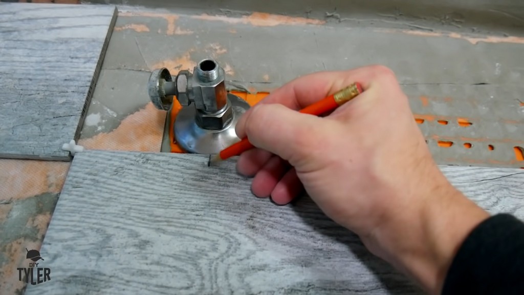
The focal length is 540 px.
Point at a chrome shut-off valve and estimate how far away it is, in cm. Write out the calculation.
Pixel: (199, 106)
Opposite edges: (165, 67), (231, 144)
Apparent size = √((231 − 165)² + (144 − 67)²) = 101 px
Actual size ≈ 8.0 cm
Depth = focal length × actual size / apparent size = 540 × 8.0 / 101 = 42.8 cm
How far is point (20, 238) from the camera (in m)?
0.399
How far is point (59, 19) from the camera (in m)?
0.522
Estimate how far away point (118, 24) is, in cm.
54.4
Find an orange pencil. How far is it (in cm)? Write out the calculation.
Pixel: (309, 110)
Opposite edges: (210, 162), (362, 86)
Apparent size = √((362 − 210)² + (162 − 86)²) = 170 px
Actual size ≈ 11.0 cm
Depth = focal length × actual size / apparent size = 540 × 11.0 / 170 = 34.9 cm
